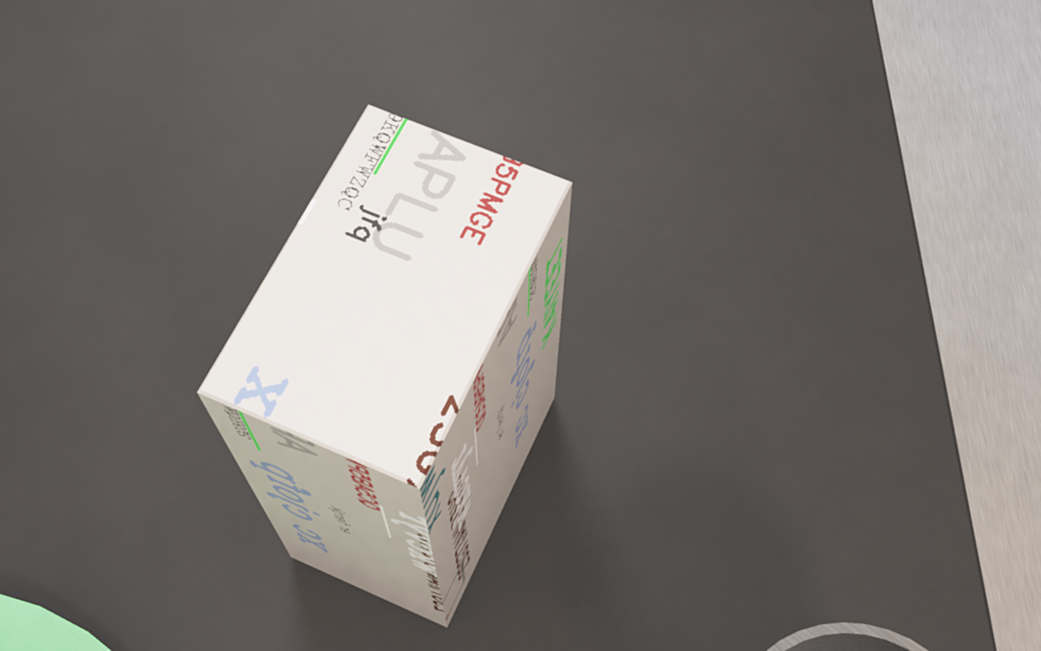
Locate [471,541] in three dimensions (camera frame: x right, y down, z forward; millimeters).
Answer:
(-17, 73, 437)

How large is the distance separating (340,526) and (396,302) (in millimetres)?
88

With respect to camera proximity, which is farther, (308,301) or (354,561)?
(354,561)

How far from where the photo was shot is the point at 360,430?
0.325 m

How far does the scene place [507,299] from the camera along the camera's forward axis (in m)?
0.341

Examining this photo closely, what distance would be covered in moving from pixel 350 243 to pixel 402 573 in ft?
0.397

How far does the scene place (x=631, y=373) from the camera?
0.504m

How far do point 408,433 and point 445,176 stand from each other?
75 mm

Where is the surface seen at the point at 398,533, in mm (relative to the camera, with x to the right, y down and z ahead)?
(-35, 59, 369)

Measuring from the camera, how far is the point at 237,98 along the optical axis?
1.831ft

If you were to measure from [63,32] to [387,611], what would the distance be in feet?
0.977

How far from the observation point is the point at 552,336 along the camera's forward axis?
43.3 cm

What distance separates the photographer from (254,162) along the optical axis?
54.4 centimetres

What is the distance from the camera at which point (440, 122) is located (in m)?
0.554

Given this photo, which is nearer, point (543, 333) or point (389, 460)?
point (389, 460)

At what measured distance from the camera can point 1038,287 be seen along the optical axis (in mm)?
1250

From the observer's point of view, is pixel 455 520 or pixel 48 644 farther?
pixel 48 644
